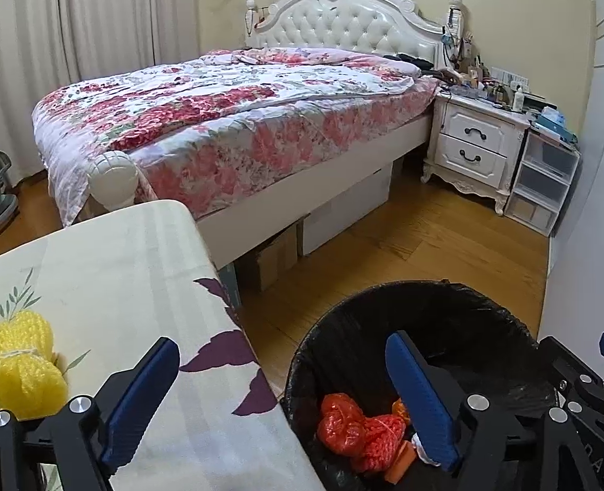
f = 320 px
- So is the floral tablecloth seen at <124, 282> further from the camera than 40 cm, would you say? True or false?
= false
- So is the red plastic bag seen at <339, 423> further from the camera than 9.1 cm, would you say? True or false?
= true
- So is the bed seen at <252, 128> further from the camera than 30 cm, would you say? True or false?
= true
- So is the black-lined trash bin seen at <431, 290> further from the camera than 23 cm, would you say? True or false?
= true
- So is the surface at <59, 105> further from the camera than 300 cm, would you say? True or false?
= false
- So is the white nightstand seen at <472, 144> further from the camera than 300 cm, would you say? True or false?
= false
